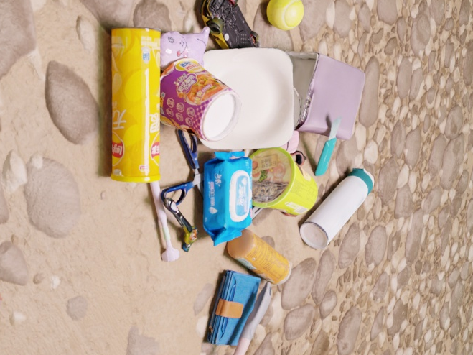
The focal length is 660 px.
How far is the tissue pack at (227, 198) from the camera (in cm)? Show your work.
Edge pixels: (225, 151), (225, 242)
Physical size parallel to the image plane ≈ 15.4 cm
Apparent size = 242 - 151 = 91 px
Depth = focal length · physical size / apparent size = 660 · 15.4 / 91 = 111.7 cm
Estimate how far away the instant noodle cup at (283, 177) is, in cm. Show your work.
Edge pixels: (252, 186), (318, 186)
Physical size parallel to the image plane ≈ 11.9 cm
Apparent size = 318 - 252 = 66 px
Depth = focal length · physical size / apparent size = 660 · 11.9 / 66 = 119.0 cm
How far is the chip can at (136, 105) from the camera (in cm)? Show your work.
Edge pixels: (136, 27), (135, 182)
Physical size parallel to the image plane ≈ 21.8 cm
Apparent size = √((136 - 135)² + (182 - 27)²) = 155 px
Depth = focal length · physical size / apparent size = 660 · 21.8 / 155 = 92.8 cm
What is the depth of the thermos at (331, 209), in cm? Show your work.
Edge pixels: (369, 172), (305, 243)
Physical size parallel to the image plane ≈ 20.3 cm
Apparent size = √((369 - 305)² + (243 - 172)²) = 96 px
Depth = focal length · physical size / apparent size = 660 · 20.3 / 96 = 139.6 cm
